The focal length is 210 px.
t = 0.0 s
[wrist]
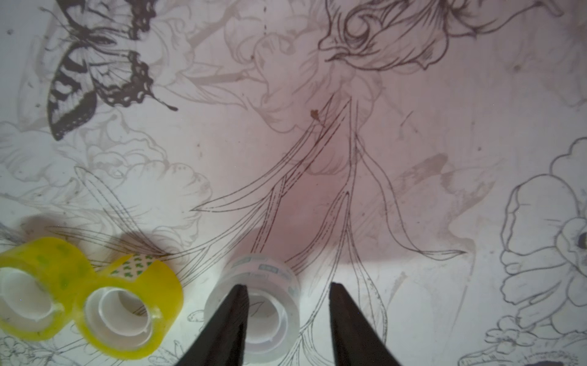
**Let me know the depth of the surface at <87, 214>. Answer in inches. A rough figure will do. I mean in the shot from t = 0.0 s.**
The camera sees the surface at <87, 214> at a depth of 4 in.

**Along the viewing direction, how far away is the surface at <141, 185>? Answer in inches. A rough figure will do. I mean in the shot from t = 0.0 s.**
The surface at <141, 185> sits 4 in from the camera.

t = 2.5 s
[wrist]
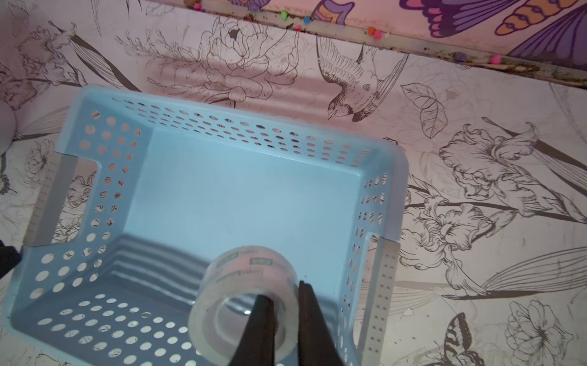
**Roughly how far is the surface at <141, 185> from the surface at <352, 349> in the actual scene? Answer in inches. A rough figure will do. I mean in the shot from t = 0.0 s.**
Measured point to point, the surface at <141, 185> and the surface at <352, 349> are 5 in apart.

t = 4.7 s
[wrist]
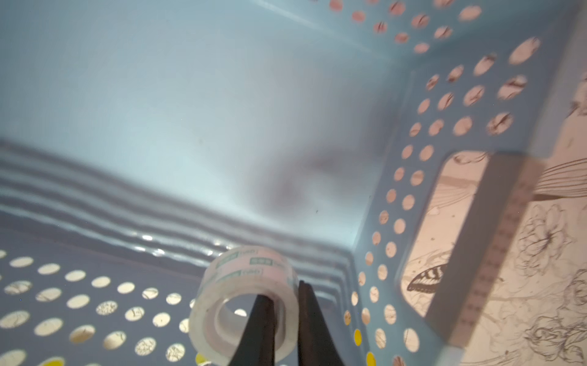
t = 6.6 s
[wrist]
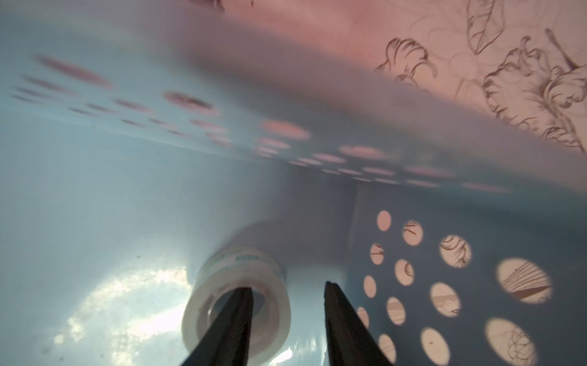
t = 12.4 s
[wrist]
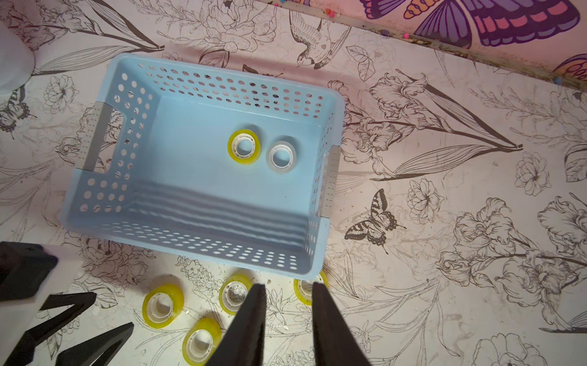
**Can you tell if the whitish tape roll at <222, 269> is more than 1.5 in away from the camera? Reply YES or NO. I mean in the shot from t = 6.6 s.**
YES

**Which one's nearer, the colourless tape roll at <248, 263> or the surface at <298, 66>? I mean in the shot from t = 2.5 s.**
From the camera's viewpoint, the closer of the colourless tape roll at <248, 263> and the surface at <298, 66> is the colourless tape roll at <248, 263>.

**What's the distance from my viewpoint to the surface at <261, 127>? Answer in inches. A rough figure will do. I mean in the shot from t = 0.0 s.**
From where the picture was taken, the surface at <261, 127> is about 4 in away.

